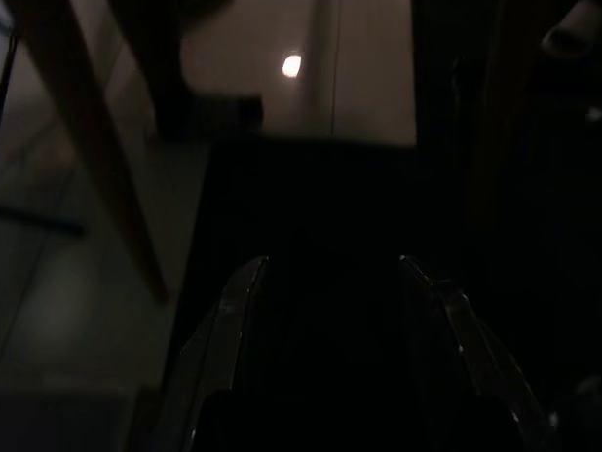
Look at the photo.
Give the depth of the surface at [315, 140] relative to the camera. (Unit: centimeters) It's 88.0 centimeters away.
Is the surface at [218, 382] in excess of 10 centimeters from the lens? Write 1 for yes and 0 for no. 0
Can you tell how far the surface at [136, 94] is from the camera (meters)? About 0.954 meters.
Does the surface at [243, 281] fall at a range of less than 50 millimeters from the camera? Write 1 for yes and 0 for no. 0
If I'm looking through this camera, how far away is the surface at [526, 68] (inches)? About 18.7 inches from the camera.
